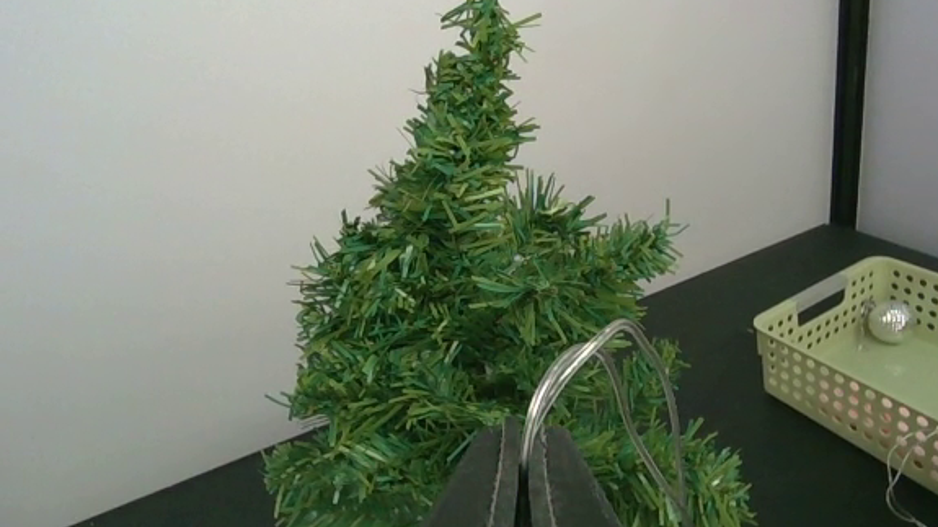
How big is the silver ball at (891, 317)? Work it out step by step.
Real span ≈ 4.6 cm
Opposite edges: (891, 301), (891, 343)
Apparent span = 343 - 301 = 42 px
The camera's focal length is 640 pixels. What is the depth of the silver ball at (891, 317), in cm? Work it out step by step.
Distance from the camera = focal length * real span / apparent span = 640 * 4.6 / 42 = 70.1 cm
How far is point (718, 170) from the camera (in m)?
0.903
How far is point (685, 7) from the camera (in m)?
0.794
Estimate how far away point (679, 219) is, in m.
0.900
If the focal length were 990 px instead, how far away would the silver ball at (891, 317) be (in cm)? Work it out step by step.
Distance from the camera = focal length * real span / apparent span = 990 * 4.6 / 42 = 108.4 cm
